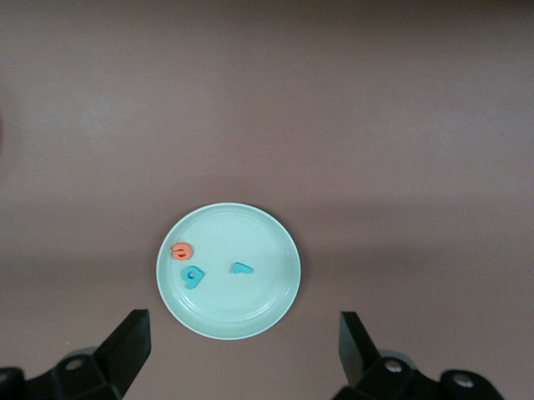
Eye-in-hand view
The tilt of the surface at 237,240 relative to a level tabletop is 1 deg.
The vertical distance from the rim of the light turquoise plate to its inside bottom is 2.0 cm.
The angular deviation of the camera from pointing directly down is 8 deg.
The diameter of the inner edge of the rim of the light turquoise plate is 18.9 cm.
